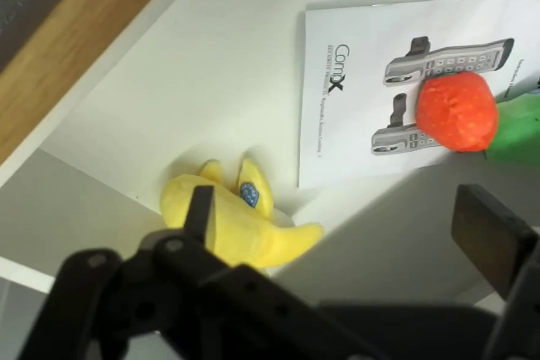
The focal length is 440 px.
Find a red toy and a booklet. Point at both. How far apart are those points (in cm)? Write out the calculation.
Red toy: at (456, 112), depth ~ 29.4 cm
Booklet: at (359, 100), depth ~ 30.3 cm
Difference in the image plane ~ 6.2 cm
Depth difference = 30.3 - 29.4 = 0.9 cm
Distance = sqrt(difference in the image plane**2 + depth difference**2) = sqrt(6.2**2 + 0.9**2) = 6.3 cm
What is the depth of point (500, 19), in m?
0.283
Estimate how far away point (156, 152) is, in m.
0.293
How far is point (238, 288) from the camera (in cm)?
9.2
